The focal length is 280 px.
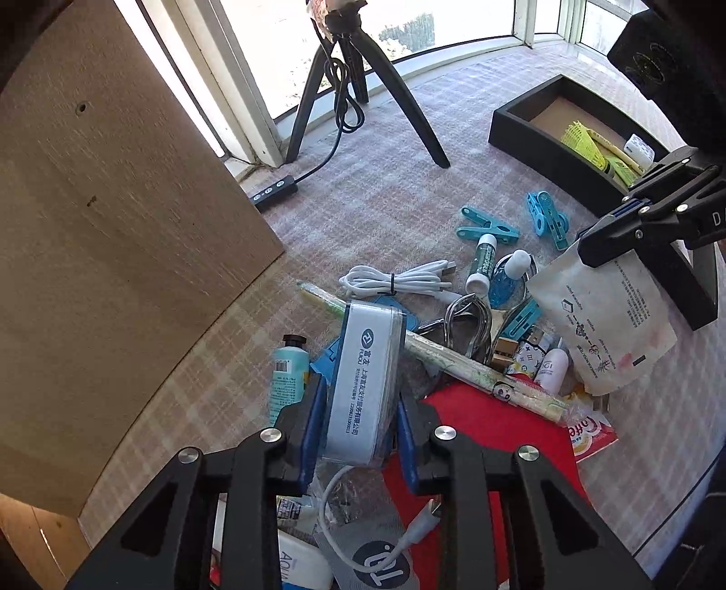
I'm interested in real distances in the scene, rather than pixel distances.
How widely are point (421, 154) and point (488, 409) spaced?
0.259 metres

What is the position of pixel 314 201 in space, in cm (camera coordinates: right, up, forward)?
(-4.3, 10.5, 25.9)

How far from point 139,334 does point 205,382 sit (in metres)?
0.071

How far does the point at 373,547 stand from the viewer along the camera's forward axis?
12.0 centimetres

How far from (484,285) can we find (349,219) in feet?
0.448

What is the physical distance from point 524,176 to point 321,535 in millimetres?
365

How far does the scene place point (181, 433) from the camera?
0.194 m

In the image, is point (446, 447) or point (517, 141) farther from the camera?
point (517, 141)

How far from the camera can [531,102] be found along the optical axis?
0.242 meters

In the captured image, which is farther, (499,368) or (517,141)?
(517,141)

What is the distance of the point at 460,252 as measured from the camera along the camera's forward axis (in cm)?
21.2

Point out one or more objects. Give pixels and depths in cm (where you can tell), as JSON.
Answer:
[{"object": "white cable", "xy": [399, 282]}, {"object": "red cloth", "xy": [490, 422], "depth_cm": 12.0}, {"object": "white printed pouch", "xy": [604, 318]}, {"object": "grey tin box", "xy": [368, 377], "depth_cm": 10.1}, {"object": "wooden board", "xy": [114, 250]}]

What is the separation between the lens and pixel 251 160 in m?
0.280

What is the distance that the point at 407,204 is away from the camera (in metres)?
0.241

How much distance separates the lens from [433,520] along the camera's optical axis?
0.088m

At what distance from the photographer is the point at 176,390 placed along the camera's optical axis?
0.209 metres

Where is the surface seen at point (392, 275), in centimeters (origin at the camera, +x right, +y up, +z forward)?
(2.4, 2.3, 19.6)

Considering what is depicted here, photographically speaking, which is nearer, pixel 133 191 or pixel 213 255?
pixel 133 191
